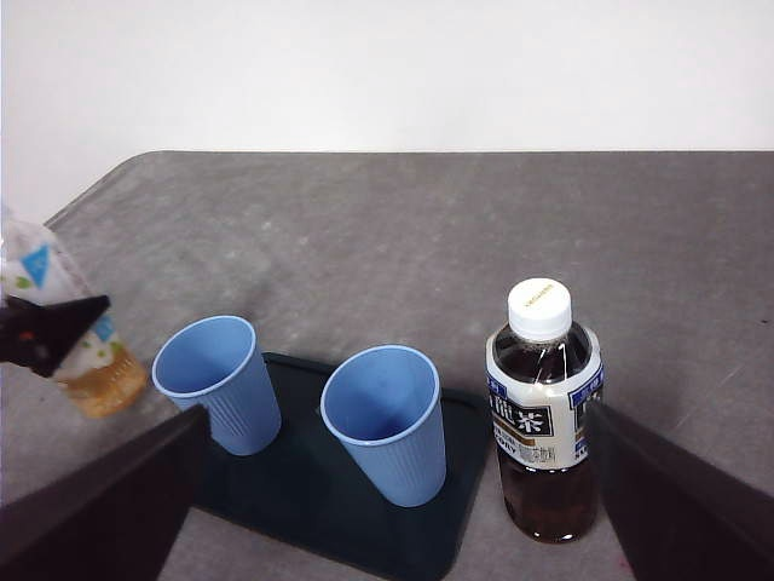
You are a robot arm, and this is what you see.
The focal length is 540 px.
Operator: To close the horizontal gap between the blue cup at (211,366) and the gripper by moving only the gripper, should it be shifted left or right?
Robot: left
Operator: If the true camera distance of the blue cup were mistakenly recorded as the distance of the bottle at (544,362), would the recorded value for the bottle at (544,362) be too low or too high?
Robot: too high
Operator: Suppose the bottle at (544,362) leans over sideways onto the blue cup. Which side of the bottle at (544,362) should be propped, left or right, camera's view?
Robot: left
